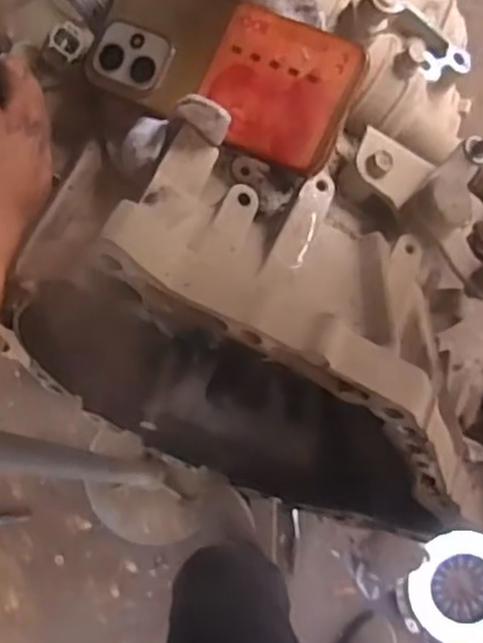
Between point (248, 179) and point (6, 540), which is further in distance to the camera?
point (6, 540)

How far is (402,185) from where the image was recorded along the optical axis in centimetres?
45.1

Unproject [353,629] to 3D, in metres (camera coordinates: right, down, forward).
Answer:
(0.211, 0.581, 1.288)

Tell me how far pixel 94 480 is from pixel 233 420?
2.991ft

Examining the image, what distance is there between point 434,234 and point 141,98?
188 millimetres

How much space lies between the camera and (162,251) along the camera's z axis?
0.338 metres

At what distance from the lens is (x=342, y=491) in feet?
1.822

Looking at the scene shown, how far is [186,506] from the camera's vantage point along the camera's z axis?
1437mm

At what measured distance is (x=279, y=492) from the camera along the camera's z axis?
0.599 metres

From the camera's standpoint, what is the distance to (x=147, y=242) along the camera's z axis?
0.333 meters

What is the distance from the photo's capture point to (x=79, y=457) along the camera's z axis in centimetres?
147.5

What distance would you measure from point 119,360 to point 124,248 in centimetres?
27.3

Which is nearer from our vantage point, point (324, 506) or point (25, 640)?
point (324, 506)

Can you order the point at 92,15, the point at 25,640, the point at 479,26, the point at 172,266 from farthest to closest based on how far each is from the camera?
the point at 479,26, the point at 25,640, the point at 92,15, the point at 172,266

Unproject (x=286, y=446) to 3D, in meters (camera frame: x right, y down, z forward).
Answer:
(0.038, 0.106, 0.592)

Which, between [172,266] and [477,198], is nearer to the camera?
[172,266]

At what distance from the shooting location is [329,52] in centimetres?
40.0

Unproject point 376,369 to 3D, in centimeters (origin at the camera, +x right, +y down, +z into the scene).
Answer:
(6.5, 2.4, 34.4)

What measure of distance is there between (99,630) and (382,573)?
64.0 centimetres

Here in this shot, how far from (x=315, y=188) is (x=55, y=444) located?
1208 mm

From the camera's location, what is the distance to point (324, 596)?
4.300 feet

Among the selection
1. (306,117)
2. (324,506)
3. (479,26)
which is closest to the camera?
(306,117)

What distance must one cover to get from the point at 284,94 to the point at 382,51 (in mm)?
94
